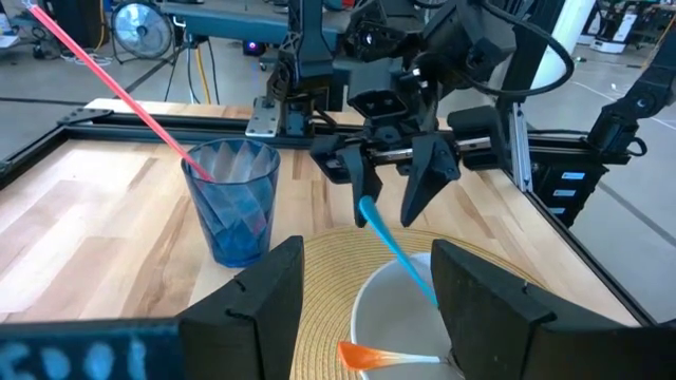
Along the approach direction, how far must the gripper still advance to reach the teal-handled utensil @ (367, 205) (cm)? Leave out the unit.

19.2

Work out how far left or right the cup @ (233, 200) is from the claw. I need it in cm. Leave out the unit. Use signs: + is left.

10.6

What is the projected distance from the fingertips to the cup @ (233, 200) along the approach direction (cm)? Leave out the unit.

18.5

